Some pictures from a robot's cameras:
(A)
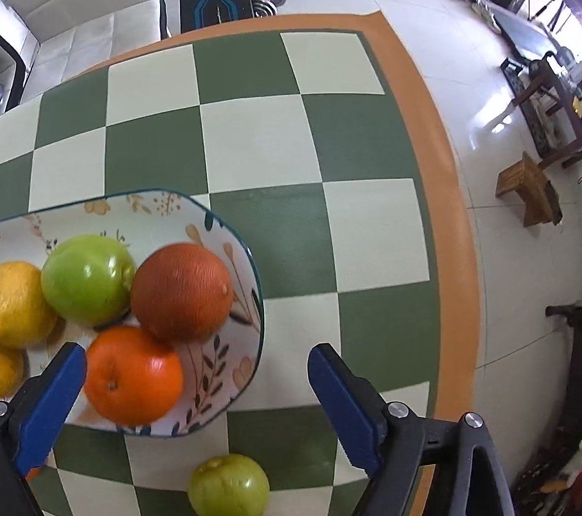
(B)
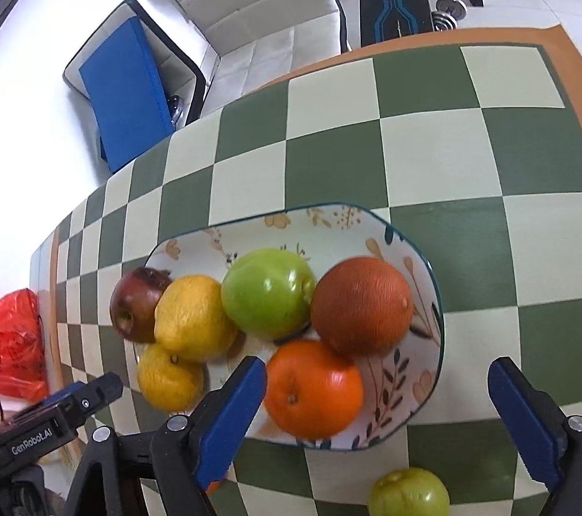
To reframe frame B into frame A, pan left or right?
right
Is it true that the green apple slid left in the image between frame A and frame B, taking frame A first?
no
